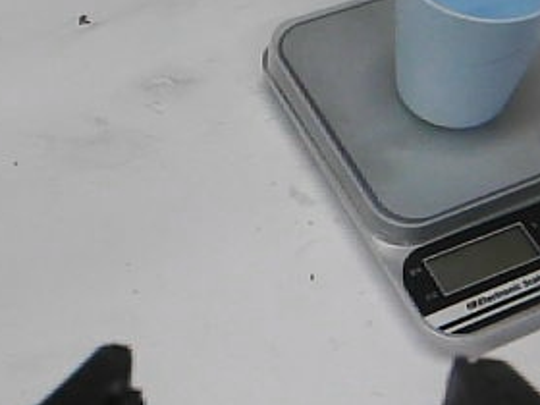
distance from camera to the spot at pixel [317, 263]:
45.4 cm.
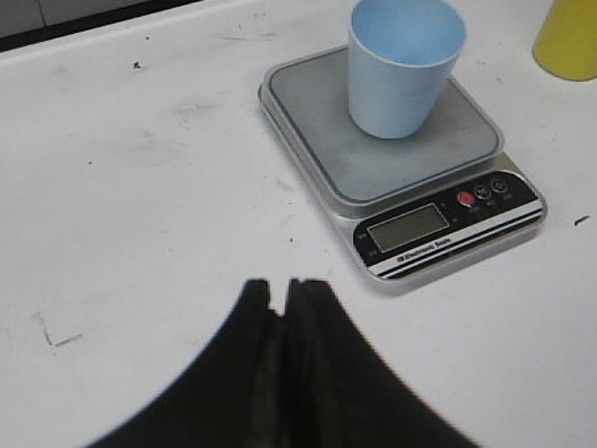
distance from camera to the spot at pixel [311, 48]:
56.7 cm.
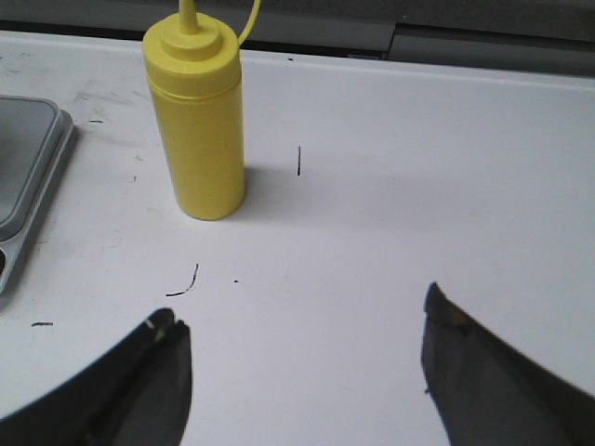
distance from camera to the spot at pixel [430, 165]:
47.1 cm.
